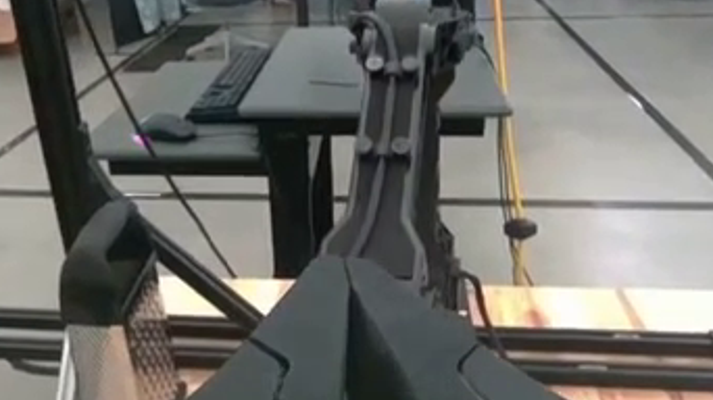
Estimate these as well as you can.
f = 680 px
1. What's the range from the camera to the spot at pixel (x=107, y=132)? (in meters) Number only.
1.244
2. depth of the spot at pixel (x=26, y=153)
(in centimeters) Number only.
351.2
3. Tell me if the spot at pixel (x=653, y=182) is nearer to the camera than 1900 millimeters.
Nope.
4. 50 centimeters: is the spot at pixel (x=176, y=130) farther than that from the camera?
Yep.
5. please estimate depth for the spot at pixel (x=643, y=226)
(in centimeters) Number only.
284.7
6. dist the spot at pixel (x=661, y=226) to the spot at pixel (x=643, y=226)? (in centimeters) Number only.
7.2
